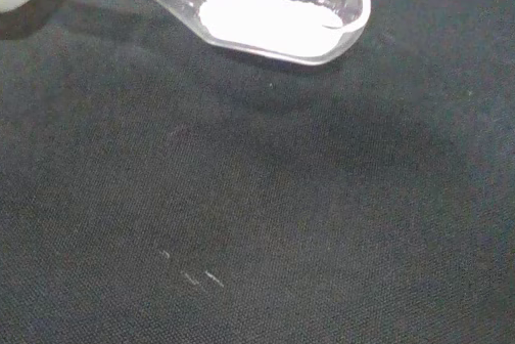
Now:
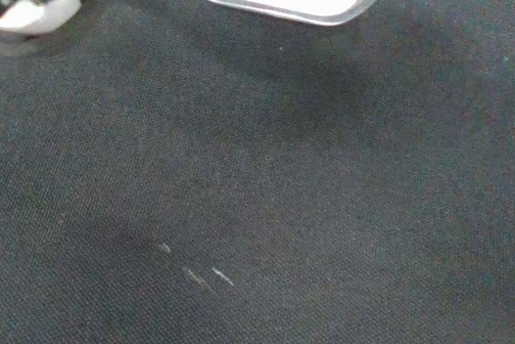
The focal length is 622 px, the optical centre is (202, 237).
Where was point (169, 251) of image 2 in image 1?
[168, 257]
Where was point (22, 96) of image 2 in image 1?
[46, 124]
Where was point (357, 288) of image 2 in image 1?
[330, 290]
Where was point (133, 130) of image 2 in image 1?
[140, 153]
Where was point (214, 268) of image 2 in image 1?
[206, 272]
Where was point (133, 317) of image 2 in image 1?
[136, 312]
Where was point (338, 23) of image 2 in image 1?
[320, 62]
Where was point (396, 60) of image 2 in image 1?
[372, 95]
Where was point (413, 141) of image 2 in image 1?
[384, 165]
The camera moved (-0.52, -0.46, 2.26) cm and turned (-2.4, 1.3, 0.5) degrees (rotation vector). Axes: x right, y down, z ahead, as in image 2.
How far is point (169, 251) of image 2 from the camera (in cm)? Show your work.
In image 1: (168, 257)
Lens distortion: small
Without the rotation = (168, 257) rotated by (2.4, -1.3, -0.5) degrees = (154, 231)
Shift in y = 231 - 251 = -20 px
Pixels from centre = 231 - 237 = -6 px
Depth = (focal length * move down - pixels from centre * move ahead) / shift = (622 * (-0.46) - (-6) * 2.26) / (-20) = (-286.12 - (-13.56)) / (-20) = -272.56 / (-20) = 13.6 cm
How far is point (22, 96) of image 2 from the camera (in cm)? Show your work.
In image 1: (46, 124)
Lens distortion: small
Without the rotation = (46, 124) rotated by (2.4, -1.3, -0.5) degrees = (28, 98)
Shift in x = 28 - 22 = 6 px, too small to triangulate
Depth by eye: about 15.9 cm
